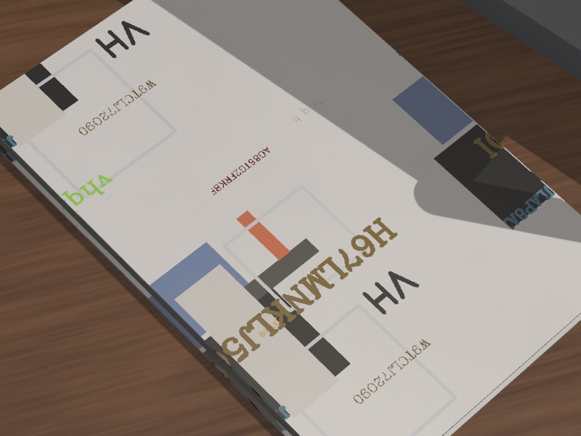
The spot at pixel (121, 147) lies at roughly 594 millimeters from the camera.
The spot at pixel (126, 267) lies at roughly 579 millimeters from the camera.
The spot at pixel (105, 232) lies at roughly 578 millimeters from the camera.
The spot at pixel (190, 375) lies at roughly 566 millimeters from the camera.
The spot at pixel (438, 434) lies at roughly 555 millimeters from the camera.
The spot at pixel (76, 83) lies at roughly 604 millimeters from the camera.
